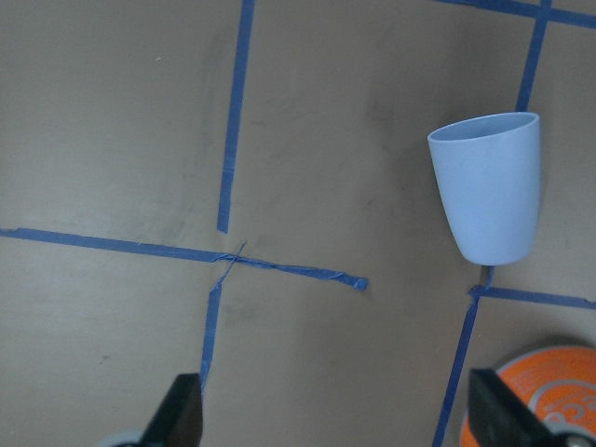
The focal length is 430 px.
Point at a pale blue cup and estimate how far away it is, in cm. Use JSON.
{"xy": [485, 155], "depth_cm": 30.3}
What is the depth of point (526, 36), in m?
0.354
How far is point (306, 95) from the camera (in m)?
0.358
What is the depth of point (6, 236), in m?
0.374
